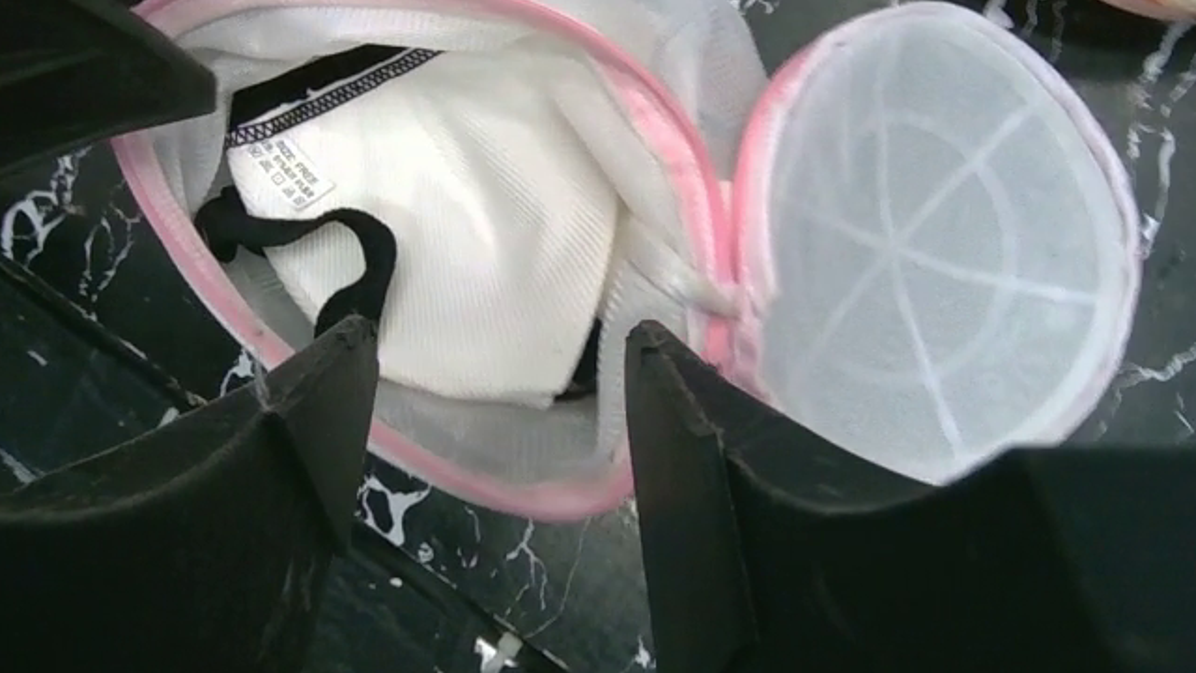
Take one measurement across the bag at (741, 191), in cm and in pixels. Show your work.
Actual size ≈ 30.1 cm
Opposite edges: (168, 250), (1113, 154)
Size in pixels = √((1113 - 168)² + (250 - 154)²) = 950 px
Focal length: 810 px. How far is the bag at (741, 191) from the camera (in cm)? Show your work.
Distance from the camera = focal length × actual size / size in pixels = 810 × 30.1 / 950 = 25.7 cm
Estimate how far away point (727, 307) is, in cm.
21.2
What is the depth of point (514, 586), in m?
0.306
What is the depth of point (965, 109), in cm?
26.3
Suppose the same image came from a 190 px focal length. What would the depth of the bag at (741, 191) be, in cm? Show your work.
Distance from the camera = focal length × actual size / size in pixels = 190 × 30.1 / 950 = 6.0 cm
